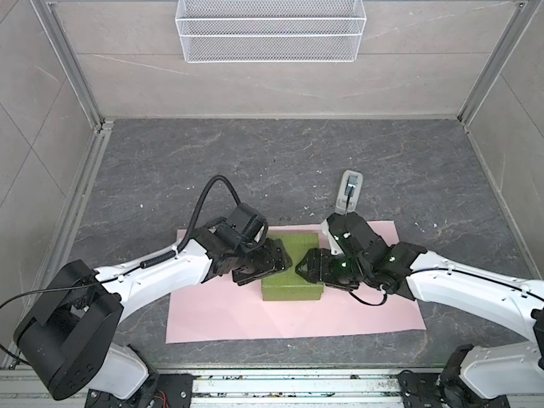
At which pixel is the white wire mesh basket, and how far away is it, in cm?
(223, 31), 95.5 cm
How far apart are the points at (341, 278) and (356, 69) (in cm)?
63.2
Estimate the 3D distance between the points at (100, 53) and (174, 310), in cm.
71.6
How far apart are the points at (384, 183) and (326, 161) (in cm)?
17.0
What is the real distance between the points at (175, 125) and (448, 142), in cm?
84.2
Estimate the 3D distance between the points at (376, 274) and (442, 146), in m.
0.678
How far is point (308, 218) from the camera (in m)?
1.006
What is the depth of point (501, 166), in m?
1.103
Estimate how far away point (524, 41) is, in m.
1.015
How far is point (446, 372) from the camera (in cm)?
66.9
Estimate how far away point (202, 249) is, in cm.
61.0
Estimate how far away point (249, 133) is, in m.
1.192
